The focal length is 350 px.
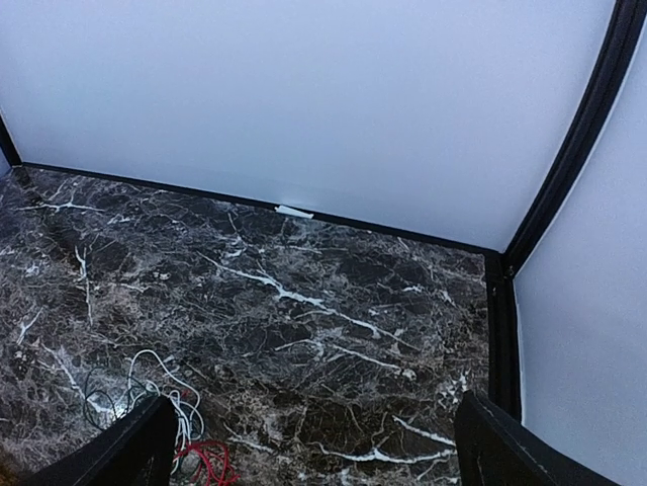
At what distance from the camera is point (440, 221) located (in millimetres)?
526

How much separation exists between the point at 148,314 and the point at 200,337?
0.276 ft

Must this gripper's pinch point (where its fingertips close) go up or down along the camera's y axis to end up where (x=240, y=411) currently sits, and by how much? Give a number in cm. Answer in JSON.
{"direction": "down", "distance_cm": 12.8}

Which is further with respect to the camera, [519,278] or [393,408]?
[519,278]

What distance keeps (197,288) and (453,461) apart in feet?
1.25

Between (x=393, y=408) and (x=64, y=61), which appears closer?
(x=393, y=408)

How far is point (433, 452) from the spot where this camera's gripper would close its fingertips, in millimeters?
302

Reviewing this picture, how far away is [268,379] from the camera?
0.37 m

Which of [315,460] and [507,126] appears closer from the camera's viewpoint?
[315,460]

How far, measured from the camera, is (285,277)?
1.519 feet

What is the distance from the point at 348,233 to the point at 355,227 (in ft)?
0.09

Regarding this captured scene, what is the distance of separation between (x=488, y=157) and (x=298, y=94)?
0.27 metres

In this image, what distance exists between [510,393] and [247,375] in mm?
328

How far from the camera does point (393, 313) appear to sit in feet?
1.41

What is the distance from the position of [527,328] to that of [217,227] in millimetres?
496

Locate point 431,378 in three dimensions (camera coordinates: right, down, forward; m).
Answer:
(0.137, 0.157, 0.370)

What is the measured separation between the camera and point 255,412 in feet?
1.11

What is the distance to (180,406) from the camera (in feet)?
1.10

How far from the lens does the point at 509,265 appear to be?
1.691ft

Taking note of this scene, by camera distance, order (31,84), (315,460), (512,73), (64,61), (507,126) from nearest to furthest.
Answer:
1. (315,460)
2. (512,73)
3. (507,126)
4. (64,61)
5. (31,84)

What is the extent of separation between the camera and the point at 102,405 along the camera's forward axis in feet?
1.06

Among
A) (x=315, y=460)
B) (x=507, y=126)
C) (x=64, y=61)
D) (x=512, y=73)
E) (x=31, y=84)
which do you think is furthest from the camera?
(x=31, y=84)

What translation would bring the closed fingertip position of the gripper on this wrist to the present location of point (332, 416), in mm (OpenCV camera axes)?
(19, 132, 246)

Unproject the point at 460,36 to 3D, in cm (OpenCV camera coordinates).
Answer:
(16.8, -23.7, 32.5)

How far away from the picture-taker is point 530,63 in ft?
1.04

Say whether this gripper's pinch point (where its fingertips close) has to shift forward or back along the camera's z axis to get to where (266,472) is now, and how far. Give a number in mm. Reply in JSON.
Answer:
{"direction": "forward", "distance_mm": 202}

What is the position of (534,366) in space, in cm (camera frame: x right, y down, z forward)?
(29.8, 16.5, 38.4)
